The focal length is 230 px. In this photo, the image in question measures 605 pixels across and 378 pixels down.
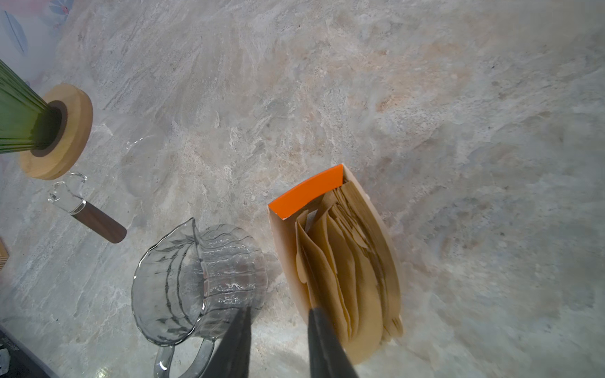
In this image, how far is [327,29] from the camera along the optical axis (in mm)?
306

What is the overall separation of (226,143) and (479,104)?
283mm

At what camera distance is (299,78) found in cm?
30.1

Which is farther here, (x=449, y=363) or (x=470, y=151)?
(x=470, y=151)

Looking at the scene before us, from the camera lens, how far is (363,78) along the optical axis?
280 mm

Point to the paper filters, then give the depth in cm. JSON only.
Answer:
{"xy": [342, 268], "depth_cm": 16.2}

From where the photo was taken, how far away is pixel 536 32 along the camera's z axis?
246 millimetres

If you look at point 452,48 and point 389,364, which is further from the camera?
point 452,48

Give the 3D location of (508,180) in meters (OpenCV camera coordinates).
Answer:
(0.180, -0.007, 0.226)

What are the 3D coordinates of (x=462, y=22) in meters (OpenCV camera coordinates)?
(0.167, -0.165, 0.265)

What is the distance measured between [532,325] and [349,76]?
0.888 ft

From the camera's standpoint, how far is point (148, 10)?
0.417 metres

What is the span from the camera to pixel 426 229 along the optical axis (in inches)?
9.17

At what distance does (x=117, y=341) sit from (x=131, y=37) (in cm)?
48.7

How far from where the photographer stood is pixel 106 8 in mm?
459

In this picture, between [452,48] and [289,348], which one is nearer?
[289,348]

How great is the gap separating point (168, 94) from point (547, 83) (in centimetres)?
45.6

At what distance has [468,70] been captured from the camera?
254 mm
